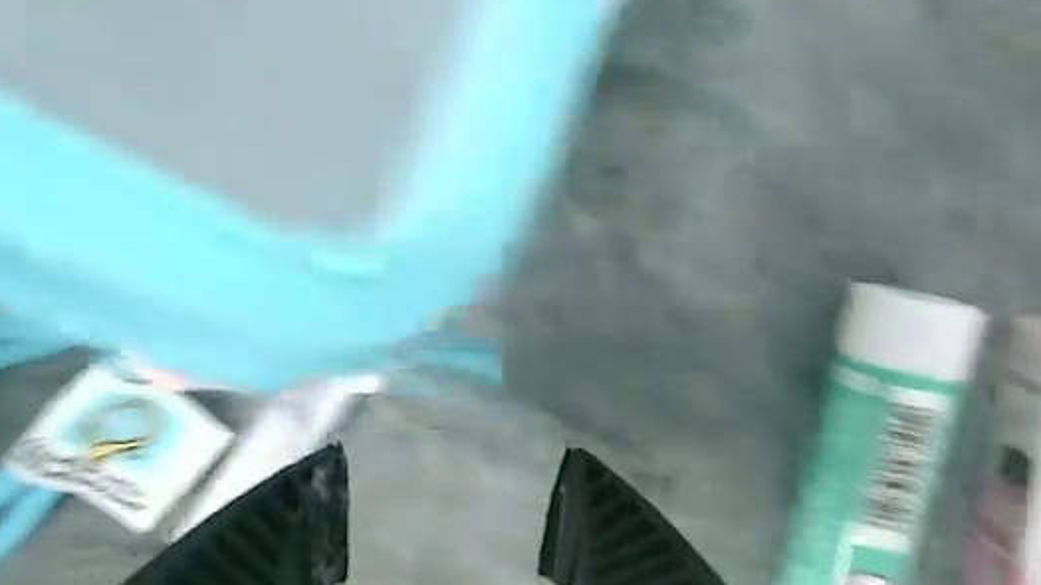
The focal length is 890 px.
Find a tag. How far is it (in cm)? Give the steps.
Pixel: (114, 439)
Endpoints: (55, 397), (182, 498)
Apparent size = sqrt((182 - 55)^2 + (498 - 397)^2) = 162 px
Physical size: about 2.9 cm
Depth = focal length * physical size / apparent size = 890 * 2.9 / 162 = 15.9 cm
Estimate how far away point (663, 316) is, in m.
0.160
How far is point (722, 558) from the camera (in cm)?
17.0
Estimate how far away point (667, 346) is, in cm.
16.1
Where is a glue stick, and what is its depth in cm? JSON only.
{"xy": [855, 516], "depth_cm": 15.0}
